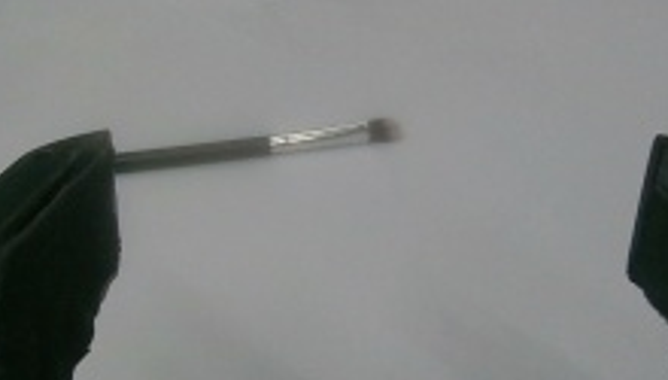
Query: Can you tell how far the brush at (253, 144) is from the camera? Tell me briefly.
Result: Looks like 271 millimeters.
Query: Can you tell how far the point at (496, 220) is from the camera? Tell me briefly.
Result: Looks like 241 millimeters.
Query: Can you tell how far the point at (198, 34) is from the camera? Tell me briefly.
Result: Looks like 335 millimeters.
